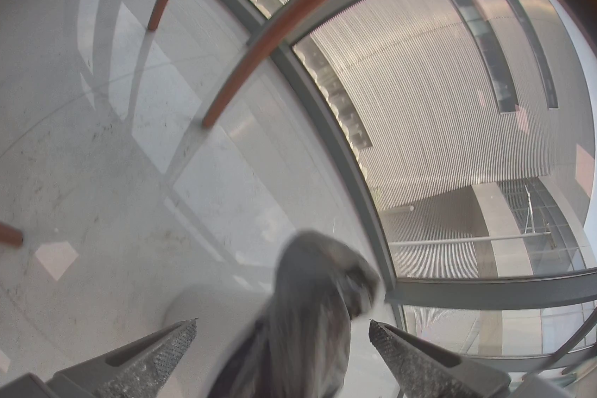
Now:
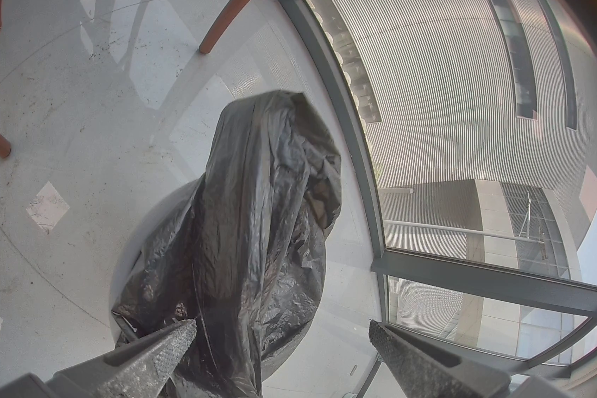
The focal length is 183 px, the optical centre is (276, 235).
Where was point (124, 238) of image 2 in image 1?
[153, 322]
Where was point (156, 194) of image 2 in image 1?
[179, 278]
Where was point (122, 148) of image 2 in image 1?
[140, 237]
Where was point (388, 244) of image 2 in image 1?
[398, 273]
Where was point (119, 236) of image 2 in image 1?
[148, 321]
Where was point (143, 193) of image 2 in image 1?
[166, 278]
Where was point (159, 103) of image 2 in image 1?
[171, 186]
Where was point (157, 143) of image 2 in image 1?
[174, 228]
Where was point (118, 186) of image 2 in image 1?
[142, 275]
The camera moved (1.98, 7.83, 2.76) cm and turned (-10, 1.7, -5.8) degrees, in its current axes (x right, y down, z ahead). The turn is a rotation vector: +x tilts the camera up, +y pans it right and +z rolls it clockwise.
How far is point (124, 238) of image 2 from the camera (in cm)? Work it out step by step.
Same point in image 1: (153, 322)
Lens distortion: too large to triangulate
Estimated depth ≈ 25.7 cm
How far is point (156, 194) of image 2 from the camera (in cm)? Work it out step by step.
Same point in image 1: (179, 278)
Lens distortion: too large to triangulate
Estimated depth ≈ 28.8 cm
